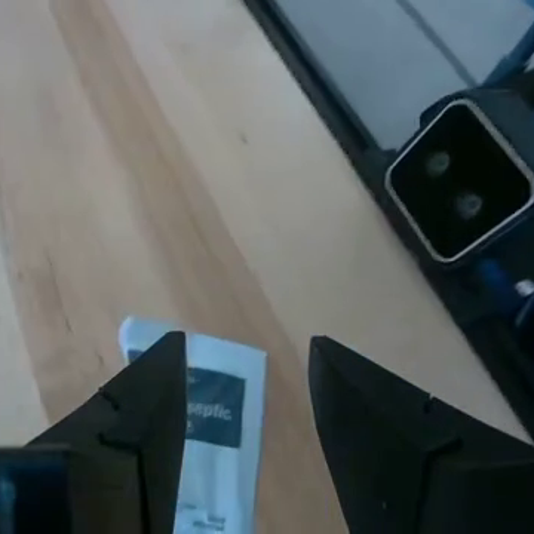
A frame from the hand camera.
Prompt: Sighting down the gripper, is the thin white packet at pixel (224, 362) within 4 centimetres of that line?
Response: Yes

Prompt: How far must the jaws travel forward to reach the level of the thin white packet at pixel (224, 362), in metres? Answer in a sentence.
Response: The forward offset of the thin white packet at pixel (224, 362) from the gripper's fingertips along the gripper's pointing direction is 0.027 metres.

